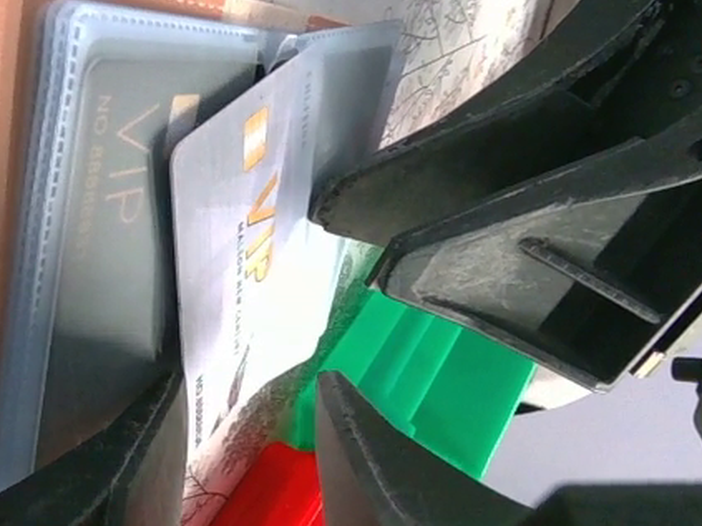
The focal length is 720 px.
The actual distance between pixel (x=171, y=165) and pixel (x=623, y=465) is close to 964 mm.
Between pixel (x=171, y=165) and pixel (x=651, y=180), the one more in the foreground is pixel (x=171, y=165).
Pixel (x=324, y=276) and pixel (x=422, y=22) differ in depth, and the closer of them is pixel (x=324, y=276).
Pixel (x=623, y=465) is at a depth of 960 mm.
